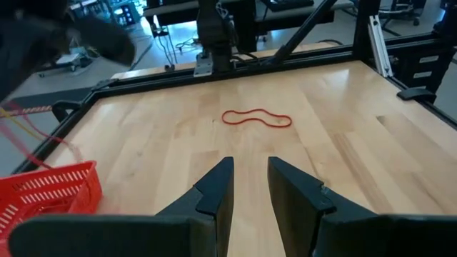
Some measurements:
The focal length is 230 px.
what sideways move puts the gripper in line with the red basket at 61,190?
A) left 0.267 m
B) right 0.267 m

A

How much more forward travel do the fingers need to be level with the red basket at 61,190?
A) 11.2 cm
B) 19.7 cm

B

